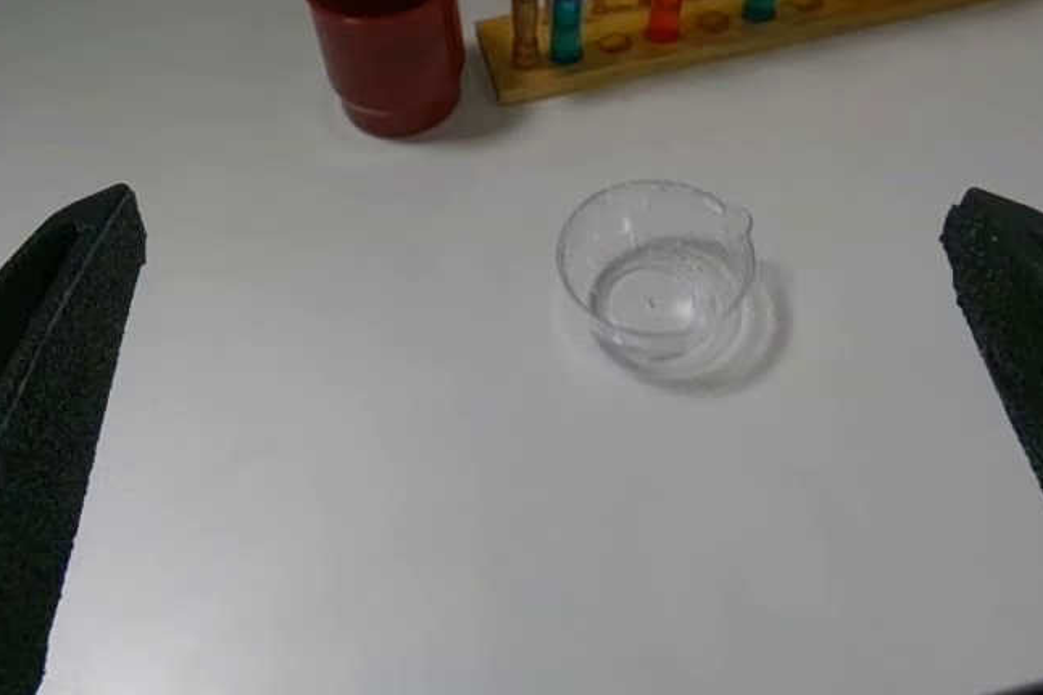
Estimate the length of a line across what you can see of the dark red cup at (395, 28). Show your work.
Physical span ≈ 7.4 cm
Endpoints: (321, 51), (458, 9)
Apparent span = √((458 − 321)² + (51 − 9)²) = 143 px
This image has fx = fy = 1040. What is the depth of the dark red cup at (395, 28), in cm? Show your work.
Distance = focal length × physical span ÷ apparent span = 1040 × 7.4 ÷ 143 = 53.8 cm
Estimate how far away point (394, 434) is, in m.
0.465
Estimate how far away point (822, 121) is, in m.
0.547
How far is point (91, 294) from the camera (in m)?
0.107
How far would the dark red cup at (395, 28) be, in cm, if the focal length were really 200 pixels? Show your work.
Distance = focal length × physical span ÷ apparent span = 200 × 7.4 ÷ 143 = 10.3 cm
